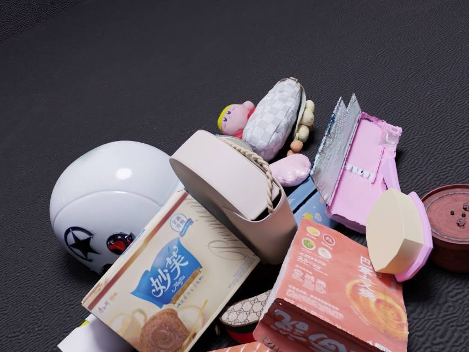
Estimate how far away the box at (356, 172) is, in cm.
83.6
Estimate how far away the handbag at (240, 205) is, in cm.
74.9
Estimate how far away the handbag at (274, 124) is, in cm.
100.0
